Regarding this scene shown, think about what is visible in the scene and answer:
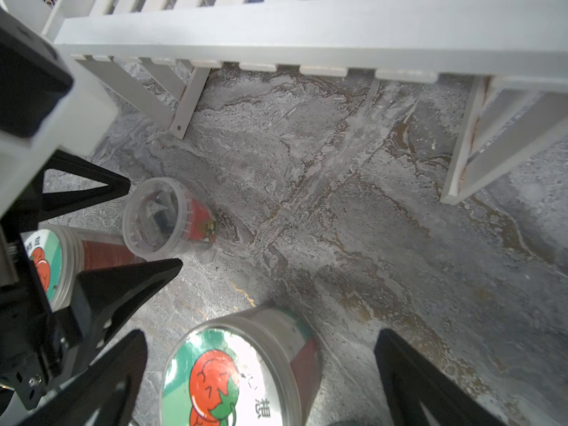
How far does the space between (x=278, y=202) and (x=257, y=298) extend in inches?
3.43

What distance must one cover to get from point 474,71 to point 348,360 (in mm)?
188

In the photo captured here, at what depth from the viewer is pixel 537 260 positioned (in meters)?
0.18

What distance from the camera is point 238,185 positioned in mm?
253

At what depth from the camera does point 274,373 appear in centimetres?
12.5

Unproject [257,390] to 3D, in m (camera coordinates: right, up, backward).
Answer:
(-0.014, -0.086, -0.125)

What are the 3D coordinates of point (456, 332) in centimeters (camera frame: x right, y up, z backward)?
(12.0, -7.7, -18.0)

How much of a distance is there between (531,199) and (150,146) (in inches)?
14.96

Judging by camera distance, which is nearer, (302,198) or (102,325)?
(102,325)

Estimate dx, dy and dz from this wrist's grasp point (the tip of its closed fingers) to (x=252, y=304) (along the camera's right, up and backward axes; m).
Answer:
(-0.023, -0.030, -0.127)

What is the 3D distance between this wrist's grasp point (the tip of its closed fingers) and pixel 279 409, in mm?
49

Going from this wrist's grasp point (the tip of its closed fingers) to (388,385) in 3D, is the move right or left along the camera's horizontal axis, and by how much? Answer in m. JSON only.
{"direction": "right", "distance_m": 0.046}

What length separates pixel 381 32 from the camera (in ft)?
0.27

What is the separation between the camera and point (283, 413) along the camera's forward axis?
12.0 cm

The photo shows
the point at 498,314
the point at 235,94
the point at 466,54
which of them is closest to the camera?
the point at 466,54

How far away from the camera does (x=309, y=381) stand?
0.16m

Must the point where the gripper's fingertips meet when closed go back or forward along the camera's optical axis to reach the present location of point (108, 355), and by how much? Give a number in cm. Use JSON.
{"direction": "back", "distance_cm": 2.2}

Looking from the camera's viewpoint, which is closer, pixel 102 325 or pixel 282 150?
pixel 102 325

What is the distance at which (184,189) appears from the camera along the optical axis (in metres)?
0.21

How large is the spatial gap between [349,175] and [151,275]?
181mm

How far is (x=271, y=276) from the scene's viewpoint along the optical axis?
0.733 ft

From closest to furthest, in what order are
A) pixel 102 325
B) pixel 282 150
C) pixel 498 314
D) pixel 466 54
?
pixel 466 54 → pixel 102 325 → pixel 498 314 → pixel 282 150

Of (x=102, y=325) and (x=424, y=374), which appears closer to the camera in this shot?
(x=424, y=374)

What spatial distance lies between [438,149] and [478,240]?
0.237 ft

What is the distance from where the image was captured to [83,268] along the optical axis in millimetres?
202

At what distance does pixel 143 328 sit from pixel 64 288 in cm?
8.9

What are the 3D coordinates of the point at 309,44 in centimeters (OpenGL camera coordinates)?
(0.9, 5.9, -9.0)
